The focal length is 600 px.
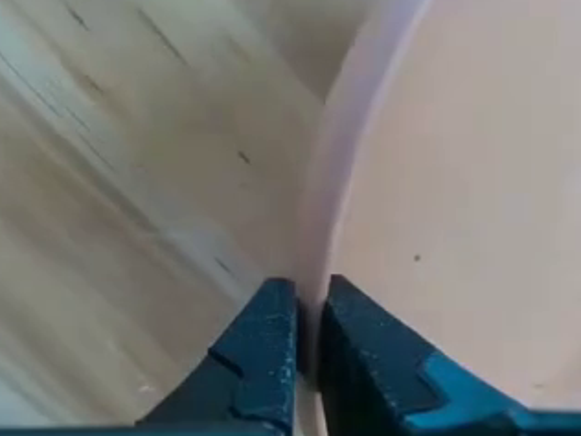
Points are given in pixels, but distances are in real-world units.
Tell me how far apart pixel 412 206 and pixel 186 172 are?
0.071 metres

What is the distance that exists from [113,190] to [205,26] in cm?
5.3

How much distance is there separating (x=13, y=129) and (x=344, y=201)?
0.104 meters

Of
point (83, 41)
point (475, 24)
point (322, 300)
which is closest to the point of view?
point (322, 300)

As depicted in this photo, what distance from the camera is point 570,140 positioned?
6.19 inches

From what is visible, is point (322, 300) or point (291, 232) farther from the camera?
point (291, 232)

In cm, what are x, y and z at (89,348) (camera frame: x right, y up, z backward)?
(-6.1, -3.9, -17.7)

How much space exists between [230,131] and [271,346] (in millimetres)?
106

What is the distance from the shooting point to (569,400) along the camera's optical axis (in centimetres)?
17.7

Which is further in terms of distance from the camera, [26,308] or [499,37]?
[26,308]

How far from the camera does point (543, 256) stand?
0.163 metres

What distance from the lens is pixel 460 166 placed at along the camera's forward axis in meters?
0.136

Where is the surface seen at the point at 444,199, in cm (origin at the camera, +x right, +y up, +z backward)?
(3.4, 0.4, -13.5)

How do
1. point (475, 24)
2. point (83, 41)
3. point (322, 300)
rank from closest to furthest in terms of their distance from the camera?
point (322, 300) → point (475, 24) → point (83, 41)

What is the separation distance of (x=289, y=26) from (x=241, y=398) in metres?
0.129

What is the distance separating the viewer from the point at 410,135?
124mm

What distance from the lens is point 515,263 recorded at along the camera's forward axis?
15.7 centimetres

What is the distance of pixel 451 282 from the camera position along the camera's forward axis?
0.143 m

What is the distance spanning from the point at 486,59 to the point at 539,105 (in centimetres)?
2.4

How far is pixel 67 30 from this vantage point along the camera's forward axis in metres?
0.155

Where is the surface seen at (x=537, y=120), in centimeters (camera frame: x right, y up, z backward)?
(5.9, 2.4, -14.7)

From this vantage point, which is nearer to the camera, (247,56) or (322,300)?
(322,300)

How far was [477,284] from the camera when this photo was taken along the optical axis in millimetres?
149
